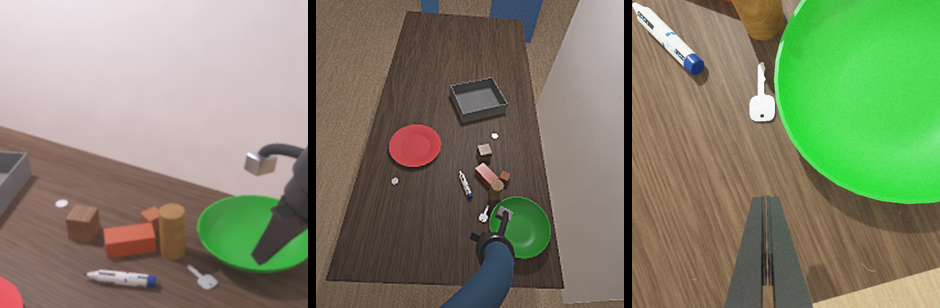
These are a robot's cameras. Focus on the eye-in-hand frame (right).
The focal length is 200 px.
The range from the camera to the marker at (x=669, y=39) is 19.2 cm.
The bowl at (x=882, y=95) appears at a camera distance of 18.7 cm.
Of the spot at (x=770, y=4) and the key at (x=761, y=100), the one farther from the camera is the key at (x=761, y=100).
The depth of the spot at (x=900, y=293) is 91.5 cm.
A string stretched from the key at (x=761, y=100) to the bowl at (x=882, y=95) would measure 10.8 cm.
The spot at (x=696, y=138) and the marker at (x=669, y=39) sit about 10.1 cm from each other.
